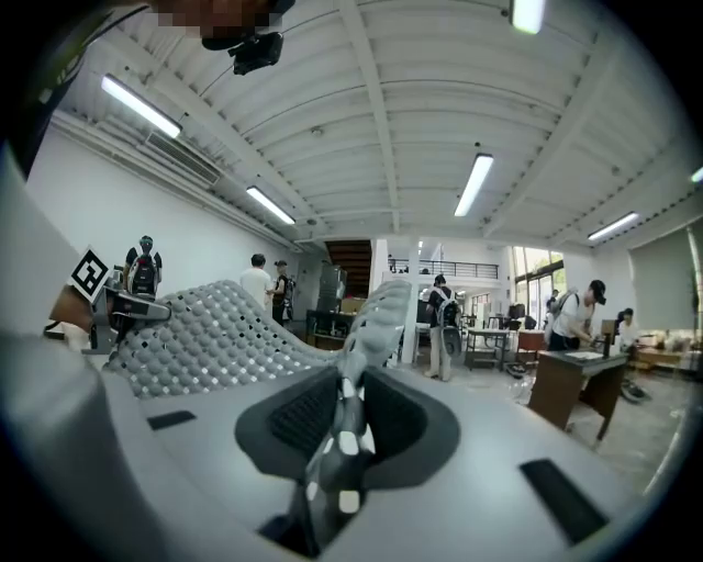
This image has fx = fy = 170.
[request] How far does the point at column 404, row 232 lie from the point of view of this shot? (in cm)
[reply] 335.5cm
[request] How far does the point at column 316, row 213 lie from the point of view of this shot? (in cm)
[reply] 334.5cm
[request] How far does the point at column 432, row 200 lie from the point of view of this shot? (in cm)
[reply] 260.4cm
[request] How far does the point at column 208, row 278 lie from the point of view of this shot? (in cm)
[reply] 263.9cm
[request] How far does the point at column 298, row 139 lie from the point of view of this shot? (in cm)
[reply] 161.9cm
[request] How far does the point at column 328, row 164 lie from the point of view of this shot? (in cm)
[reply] 203.5cm
